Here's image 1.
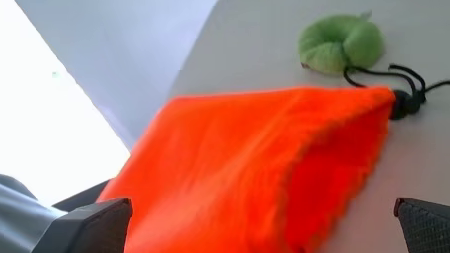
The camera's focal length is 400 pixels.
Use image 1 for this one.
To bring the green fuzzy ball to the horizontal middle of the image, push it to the left.
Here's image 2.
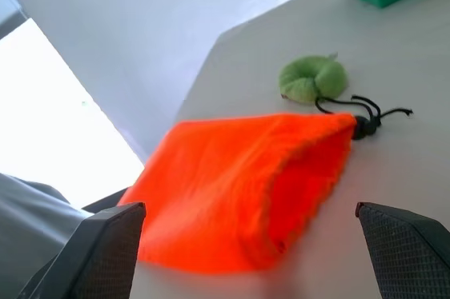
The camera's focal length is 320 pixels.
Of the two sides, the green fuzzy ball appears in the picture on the right.
